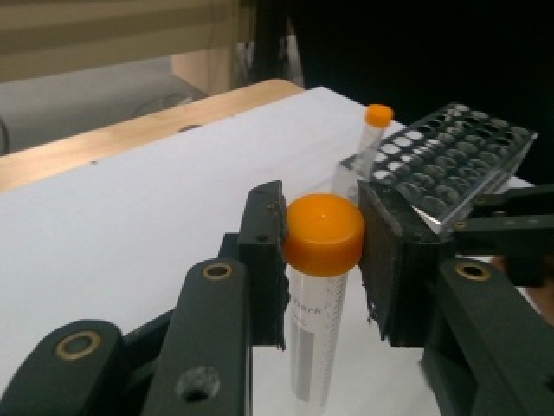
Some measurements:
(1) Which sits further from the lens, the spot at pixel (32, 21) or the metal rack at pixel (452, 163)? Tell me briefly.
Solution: It would be the spot at pixel (32, 21).
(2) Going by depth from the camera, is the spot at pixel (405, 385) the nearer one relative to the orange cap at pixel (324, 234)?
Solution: No
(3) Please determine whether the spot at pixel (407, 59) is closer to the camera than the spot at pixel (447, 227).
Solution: No
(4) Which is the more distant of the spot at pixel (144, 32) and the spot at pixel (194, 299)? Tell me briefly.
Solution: the spot at pixel (144, 32)
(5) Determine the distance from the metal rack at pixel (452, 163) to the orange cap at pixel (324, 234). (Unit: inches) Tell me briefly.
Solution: Around 11.7 inches, point to point.
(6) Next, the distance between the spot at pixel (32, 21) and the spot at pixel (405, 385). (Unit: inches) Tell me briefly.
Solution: It comes to 60.0 inches.
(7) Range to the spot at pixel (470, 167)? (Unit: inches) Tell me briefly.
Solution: 13.7 inches, roughly.
